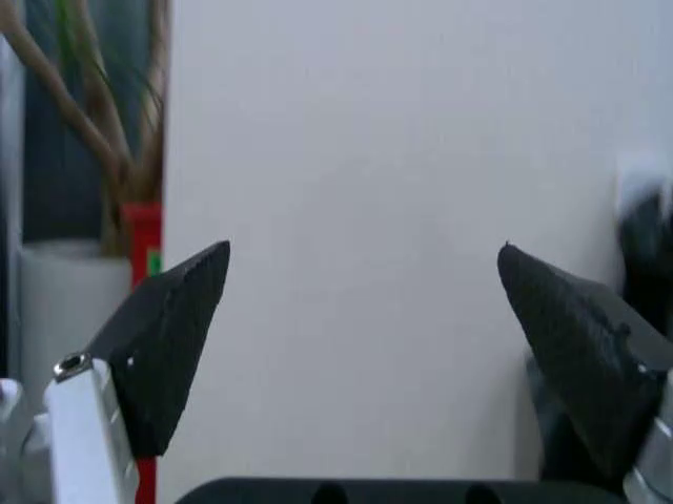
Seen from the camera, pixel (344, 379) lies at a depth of 0.443m.
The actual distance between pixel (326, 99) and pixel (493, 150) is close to 0.212m.
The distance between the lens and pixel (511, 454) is 0.416m.
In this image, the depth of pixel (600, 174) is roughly 0.392m.
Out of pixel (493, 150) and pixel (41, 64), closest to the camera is pixel (493, 150).
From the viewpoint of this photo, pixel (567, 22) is 0.393m away.
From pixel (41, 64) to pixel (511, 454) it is 1.096m.
